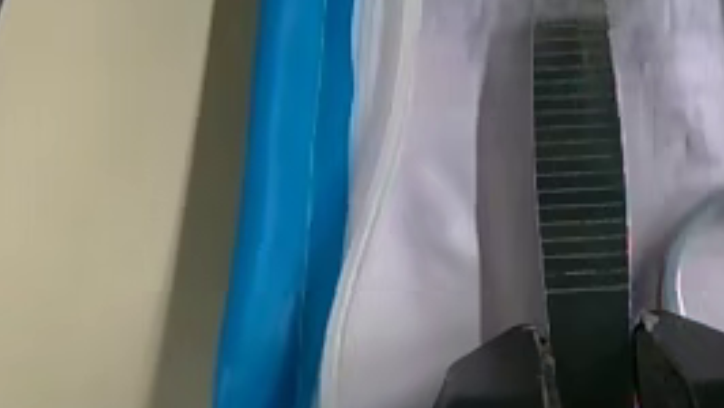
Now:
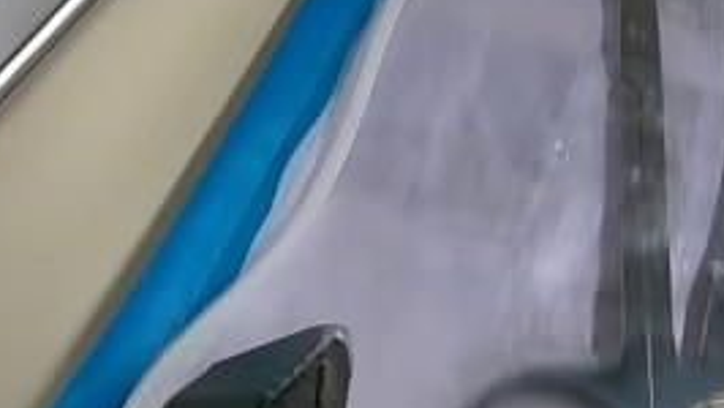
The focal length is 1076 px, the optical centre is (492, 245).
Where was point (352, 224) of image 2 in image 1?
[442, 70]
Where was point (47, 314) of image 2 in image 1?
[134, 273]
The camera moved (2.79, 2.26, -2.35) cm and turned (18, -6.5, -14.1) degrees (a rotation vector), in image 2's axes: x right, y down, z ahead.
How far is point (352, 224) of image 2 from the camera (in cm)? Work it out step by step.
Match in image 1: (442, 70)
Lens distortion: small
With the camera's turn undone = (442, 70) rotated by (-18, 6.5, 14.1) degrees = (566, 416)
Disparity in x = 566 - 352 = 214 px
Pixels from centre = 566 - 492 = 74 px
Depth = (focal length · move right - pixels from centre · move ahead) / disparity = (1076 · 2.79 - 74 · (-2.35)) / 214 = (3002.04 - (-173.9)) / 214 = 3175.94 / 214 = 14.8 cm
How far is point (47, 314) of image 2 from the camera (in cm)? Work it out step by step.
Match in image 1: (134, 273)
Lens distortion: small
With the camera's turn undone = (134, 273) rotated by (-18, 6.5, 14.1) degrees = (214, 539)
Disparity in y = 539 - 314 = 225 px
Pixels from centre = 539 - 245 = 294 px
Depth = (focal length · move down - pixels from centre · move ahead) / disparity = (1076 · 2.26 - 294 · (-2.35)) / 225 = (2431.76 - (-690.9)) / 225 = 3122.66 / 225 = 13.9 cm
